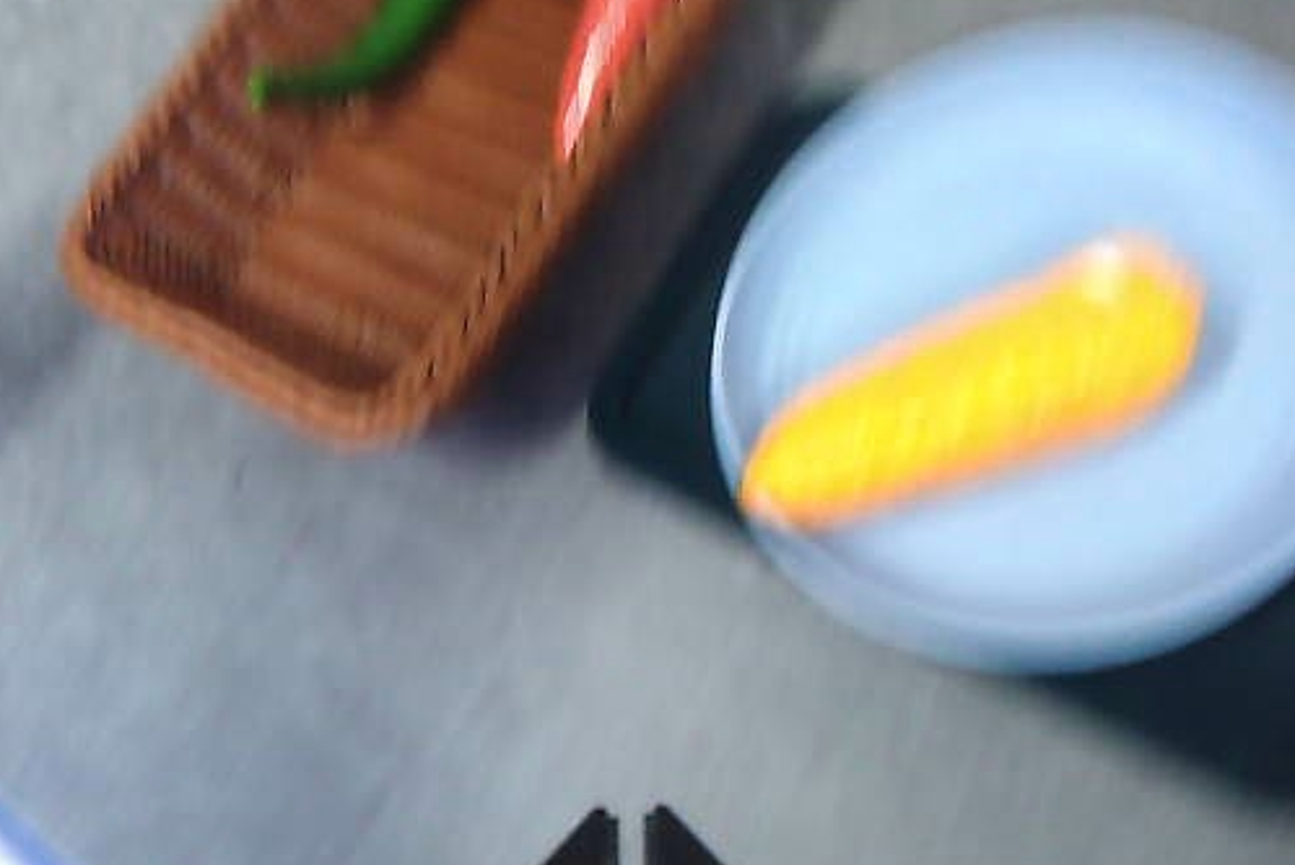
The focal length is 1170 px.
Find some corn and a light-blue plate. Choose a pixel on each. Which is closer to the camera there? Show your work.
Corn: at (1047, 367), depth ~ 33.1 cm
Light-blue plate: at (1039, 136), depth ~ 39.8 cm
Compare the depths: 33.1 < 39.8
Closer to the camera: corn
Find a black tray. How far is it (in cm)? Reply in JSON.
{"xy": [1288, 705], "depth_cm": 32.2}
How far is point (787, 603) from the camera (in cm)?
38.0
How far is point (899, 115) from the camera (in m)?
0.40
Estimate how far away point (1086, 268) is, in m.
0.34
